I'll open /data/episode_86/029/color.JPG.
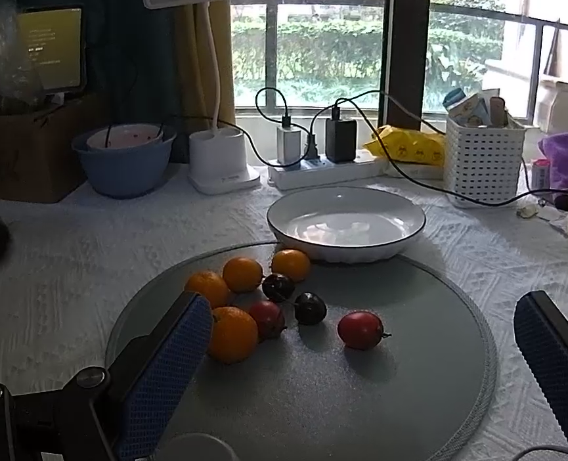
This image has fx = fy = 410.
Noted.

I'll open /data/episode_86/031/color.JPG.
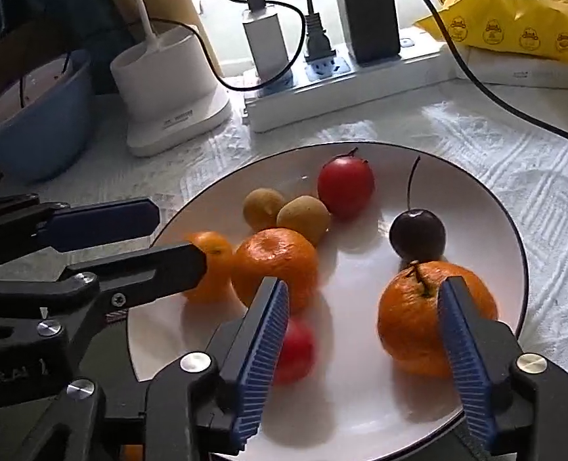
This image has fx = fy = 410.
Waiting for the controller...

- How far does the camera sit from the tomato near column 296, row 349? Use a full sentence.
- The image puts the tomato near column 296, row 349 at a depth of 14.2 cm.
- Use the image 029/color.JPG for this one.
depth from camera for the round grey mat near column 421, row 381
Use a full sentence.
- The z-distance from the camera to the round grey mat near column 421, row 381 is 26.3 cm.
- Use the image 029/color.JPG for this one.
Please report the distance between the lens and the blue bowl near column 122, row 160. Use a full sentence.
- The blue bowl near column 122, row 160 sits 51.7 cm from the camera.
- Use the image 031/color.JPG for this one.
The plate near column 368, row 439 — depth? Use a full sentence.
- The estimated depth of the plate near column 368, row 439 from the camera is 12.4 cm.
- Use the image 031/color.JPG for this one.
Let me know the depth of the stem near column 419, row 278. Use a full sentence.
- The camera sees the stem near column 419, row 278 at a depth of 13.5 cm.
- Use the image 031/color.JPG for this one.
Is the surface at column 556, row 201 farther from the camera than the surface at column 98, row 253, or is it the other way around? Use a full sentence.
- Of the pair the surface at column 556, row 201 and the surface at column 98, row 253, the one farther out is the surface at column 98, row 253.
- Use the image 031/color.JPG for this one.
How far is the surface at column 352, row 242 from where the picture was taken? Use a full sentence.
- The depth of the surface at column 352, row 242 is 20.3 cm.
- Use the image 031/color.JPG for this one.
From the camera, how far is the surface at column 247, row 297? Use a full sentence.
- Looking through the camera, the surface at column 247, row 297 is about 17.2 cm away.
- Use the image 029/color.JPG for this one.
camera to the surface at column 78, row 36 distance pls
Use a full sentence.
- The surface at column 78, row 36 appears at a camera distance of 60.6 cm.
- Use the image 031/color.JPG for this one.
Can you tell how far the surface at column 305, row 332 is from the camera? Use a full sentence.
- Relative to the camera, the surface at column 305, row 332 sits at a depth of 14.8 cm.
